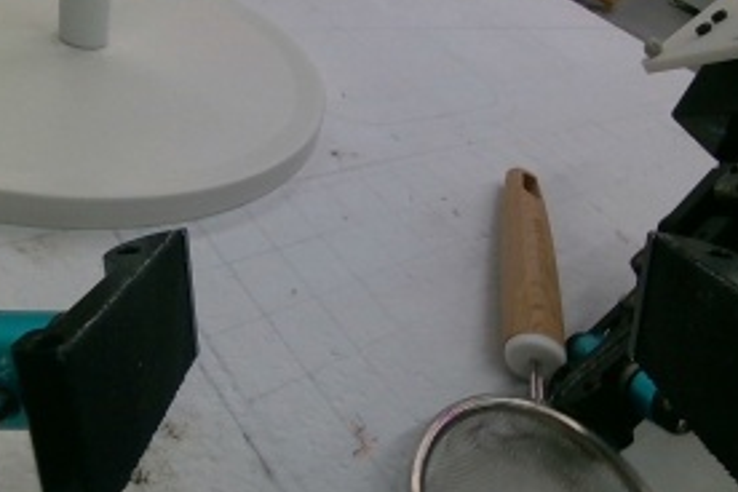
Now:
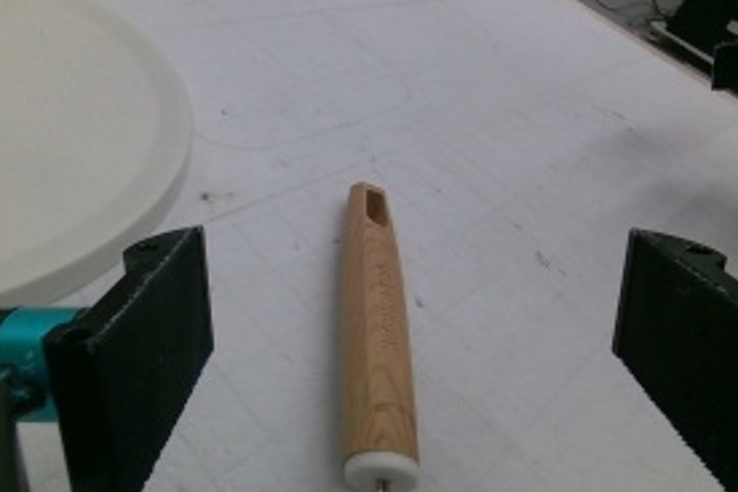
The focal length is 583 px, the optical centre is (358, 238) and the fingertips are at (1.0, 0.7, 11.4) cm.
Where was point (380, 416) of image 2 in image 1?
[536, 312]
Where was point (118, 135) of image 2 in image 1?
[266, 98]
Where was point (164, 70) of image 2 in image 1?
[297, 56]
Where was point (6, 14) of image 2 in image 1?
[176, 5]
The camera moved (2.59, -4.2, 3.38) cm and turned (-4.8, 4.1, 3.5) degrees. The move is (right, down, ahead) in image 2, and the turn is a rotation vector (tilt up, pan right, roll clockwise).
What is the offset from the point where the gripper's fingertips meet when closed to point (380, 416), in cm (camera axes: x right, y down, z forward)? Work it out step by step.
Same point in image 1: (536, 312)
Lens distortion: small
Without the rotation = (536, 312) rotated by (4.8, -4.1, -3.5) degrees = (493, 252)
Disparity in y = 252 - 416 = -164 px
Pixels from centre = 252 - 238 = 14 px
Depth = (focal length * move down - pixels from centre * move ahead) / disparity = (583 * (-4.2) - 14 * 3.38) / (-164) = (-2448.6 - 47.32) / (-164) = -2495.92 / (-164) = 15.2 cm
Right of the camera = (x - centre x) * depth / focal length = (380 - 358) * 15.2 / 583 = 0.6 cm
Down from the camera = (y - centre y) * depth / focal length = (416 - 238) * 15.2 / 583 = 4.6 cm
From the fingertips = (right, down, depth) - fingertips = (0.6, 4.6, 15.2) - (1.0, 0.7, 11.4) = (-0.4, 3.9, 3.8) cm
Is that point where the fingertips would close? no
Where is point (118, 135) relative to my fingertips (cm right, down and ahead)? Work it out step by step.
Same point in image 1: (266, 98)
Lens distortion: small
Without the rotation = (266, 98) rotated by (4.8, -4.1, -3.5) degrees = (210, 50)
Disparity in x = 210 - 118 = 92 px
Pixels from centre = 210 - 358 = -148 px
Depth = (focal length * move right - pixels from centre * move ahead) / disparity = (583 * 2.59 - (-148) * 3.38) / 92 = (1509.97 - (-500.24)) / 92 = 2010.21 / 92 = 21.9 cm
Right of the camera = (x - centre x) * depth / focal length = (118 - 358) * 21.9 / 583 = -9.0 cm
Down from the camera = (y - centre y) * depth / focal length = (135 - 238) * 21.9 / 583 = -3.9 cm
From the fingertips = (right, down, depth) - fingertips = (-9.0, -3.9, 21.9) - (1.0, 0.7, 11.4) = (-10.0, -4.6, 10.5) cm
Is that point where the fingertips would close? no
